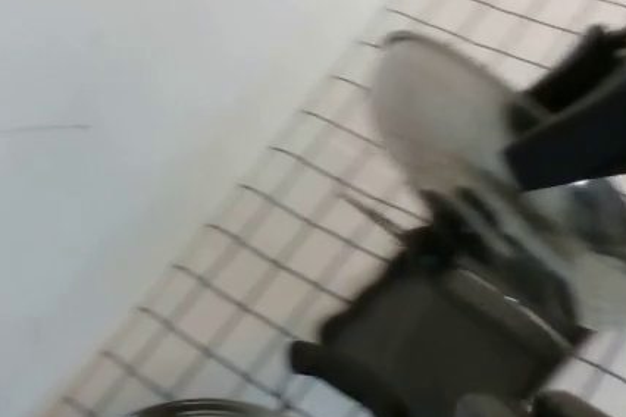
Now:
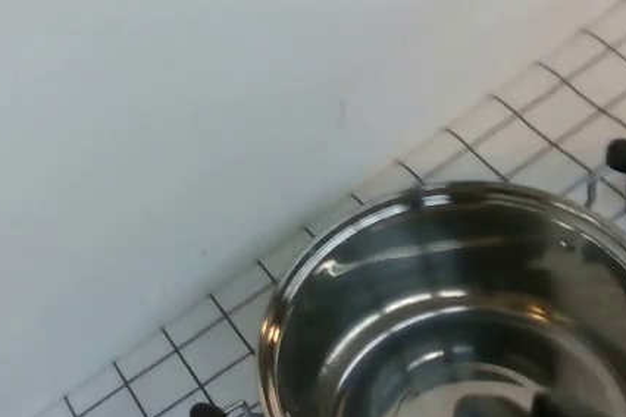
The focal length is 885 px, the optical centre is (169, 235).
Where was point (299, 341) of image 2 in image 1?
out of view
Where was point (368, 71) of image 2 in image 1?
[51, 280]
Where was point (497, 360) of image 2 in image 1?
out of view
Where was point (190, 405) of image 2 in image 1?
out of view
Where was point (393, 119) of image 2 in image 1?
[89, 314]
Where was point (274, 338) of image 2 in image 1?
out of view
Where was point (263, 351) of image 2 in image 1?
out of view
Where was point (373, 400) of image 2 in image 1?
out of view
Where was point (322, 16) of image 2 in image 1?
out of view
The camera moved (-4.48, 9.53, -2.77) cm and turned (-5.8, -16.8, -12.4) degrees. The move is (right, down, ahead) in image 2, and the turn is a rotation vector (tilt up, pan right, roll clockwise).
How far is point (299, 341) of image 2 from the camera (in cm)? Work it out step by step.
Same point in image 1: out of view, so can't triangulate
Depth by eye ≈ 59.9 cm
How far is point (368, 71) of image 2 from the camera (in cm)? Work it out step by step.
Same point in image 1: (51, 280)
Lens distortion: small
Corrected for the turn = (51, 280) rotated by (5.8, 16.8, 12.4) degrees = (313, 192)
Disparity in y = 192 − 71 = 121 px
Pixels from centre = 192 − 235 = -43 px
Depth = (focal length × move down − pixels from centre × move ahead) / disparity = (885 × 9.53 − (-43) × (-2.77)) / 121 = (8434.05 − 119.11) / 121 = 8314.94 / 121 = 68.7 cm
